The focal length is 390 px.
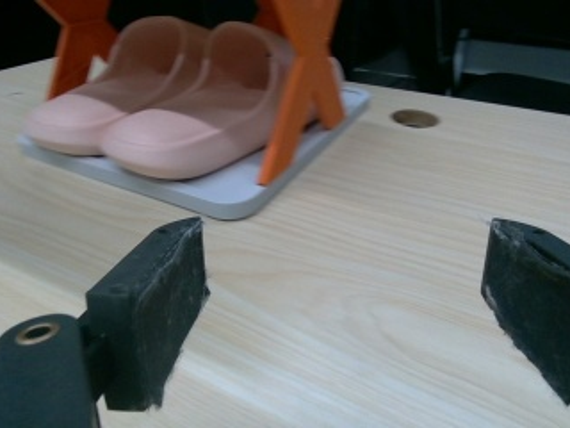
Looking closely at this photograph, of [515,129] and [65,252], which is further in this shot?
[515,129]

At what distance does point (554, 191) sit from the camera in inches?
10.72

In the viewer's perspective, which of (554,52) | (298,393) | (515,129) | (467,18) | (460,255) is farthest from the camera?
(554,52)

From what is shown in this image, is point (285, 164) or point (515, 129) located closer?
point (285, 164)

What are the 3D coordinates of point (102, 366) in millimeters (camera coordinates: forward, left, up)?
(65, 30, -25)

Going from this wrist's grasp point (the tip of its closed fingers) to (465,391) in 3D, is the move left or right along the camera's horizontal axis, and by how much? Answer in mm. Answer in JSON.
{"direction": "right", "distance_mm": 59}

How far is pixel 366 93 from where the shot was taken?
1.377 ft

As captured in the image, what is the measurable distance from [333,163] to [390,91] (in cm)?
19.3

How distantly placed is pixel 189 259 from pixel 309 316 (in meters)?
0.115

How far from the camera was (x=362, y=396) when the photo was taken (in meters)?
0.156

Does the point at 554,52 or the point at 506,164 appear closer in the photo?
the point at 506,164

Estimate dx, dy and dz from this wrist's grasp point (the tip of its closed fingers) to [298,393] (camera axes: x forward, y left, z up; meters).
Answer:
(0.047, 0.010, -0.067)

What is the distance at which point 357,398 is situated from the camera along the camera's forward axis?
15.5 centimetres

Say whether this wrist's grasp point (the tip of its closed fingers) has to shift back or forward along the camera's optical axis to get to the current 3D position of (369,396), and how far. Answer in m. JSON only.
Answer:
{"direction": "forward", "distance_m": 0.044}

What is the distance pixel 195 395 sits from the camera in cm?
16.0

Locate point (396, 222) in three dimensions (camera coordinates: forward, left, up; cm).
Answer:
(24.8, -7.3, -0.5)

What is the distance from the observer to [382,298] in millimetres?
197

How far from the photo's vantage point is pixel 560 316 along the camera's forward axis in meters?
0.068

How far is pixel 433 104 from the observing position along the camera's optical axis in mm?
418

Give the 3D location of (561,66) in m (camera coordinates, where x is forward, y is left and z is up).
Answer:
(1.440, -1.087, 0.577)

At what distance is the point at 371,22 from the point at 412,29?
0.868 ft

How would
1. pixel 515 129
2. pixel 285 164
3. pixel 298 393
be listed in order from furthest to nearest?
1. pixel 515 129
2. pixel 285 164
3. pixel 298 393

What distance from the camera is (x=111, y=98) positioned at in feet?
1.066

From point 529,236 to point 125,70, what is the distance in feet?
1.288

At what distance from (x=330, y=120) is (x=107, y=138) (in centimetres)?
17.3

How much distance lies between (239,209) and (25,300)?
12.2cm

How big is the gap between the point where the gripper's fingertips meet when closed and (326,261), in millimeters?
111
